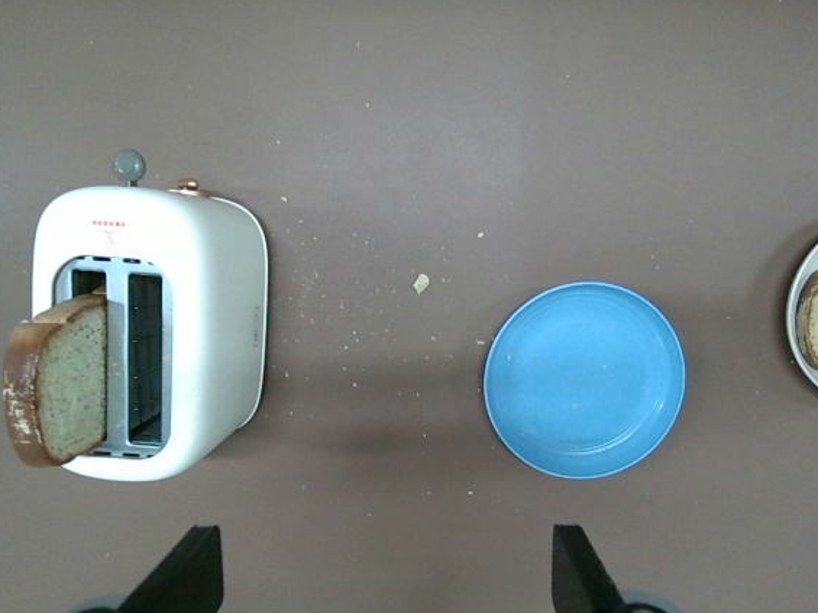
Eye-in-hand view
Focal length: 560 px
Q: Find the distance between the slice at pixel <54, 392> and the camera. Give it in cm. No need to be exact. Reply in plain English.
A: Looking through the camera, the slice at pixel <54, 392> is about 36 cm away.
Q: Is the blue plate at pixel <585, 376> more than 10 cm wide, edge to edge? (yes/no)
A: Yes
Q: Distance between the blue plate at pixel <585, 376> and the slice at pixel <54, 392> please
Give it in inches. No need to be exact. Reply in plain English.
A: The actual distance between the blue plate at pixel <585, 376> and the slice at pixel <54, 392> is close to 18 in.
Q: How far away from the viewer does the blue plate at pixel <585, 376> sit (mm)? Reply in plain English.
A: The distance from the camera to the blue plate at pixel <585, 376> is 568 mm.
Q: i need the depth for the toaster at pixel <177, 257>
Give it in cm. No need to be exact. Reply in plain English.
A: In camera coordinates, the toaster at pixel <177, 257> has a depth of 40 cm.
